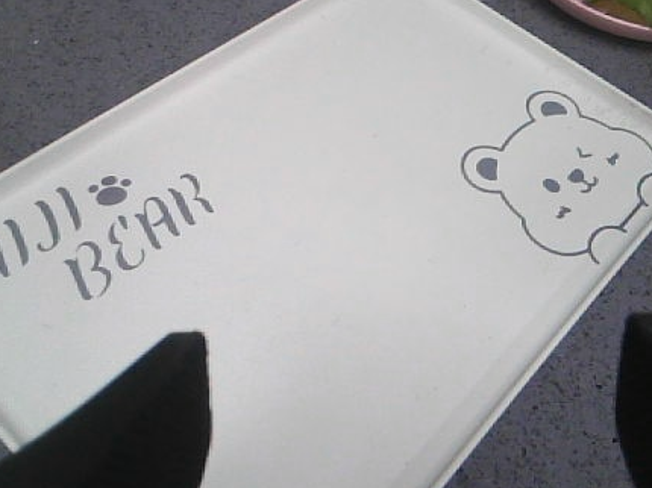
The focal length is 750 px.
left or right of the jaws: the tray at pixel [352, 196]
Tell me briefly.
The lateral correction needed for the tray at pixel [352, 196] is to the left.

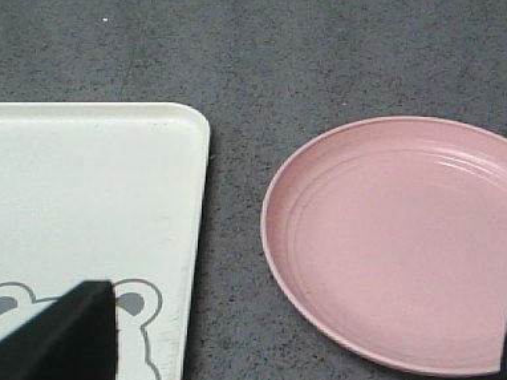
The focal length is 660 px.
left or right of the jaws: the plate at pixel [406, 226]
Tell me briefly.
The lateral correction needed for the plate at pixel [406, 226] is to the right.

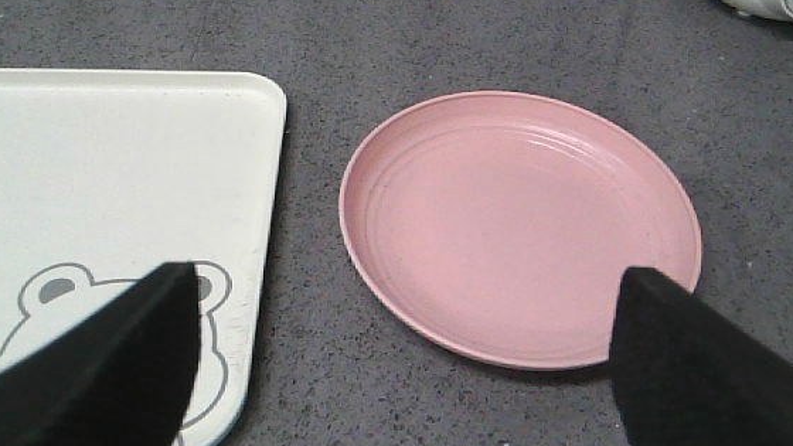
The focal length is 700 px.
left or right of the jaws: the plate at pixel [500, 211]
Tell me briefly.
The lateral correction needed for the plate at pixel [500, 211] is to the right.

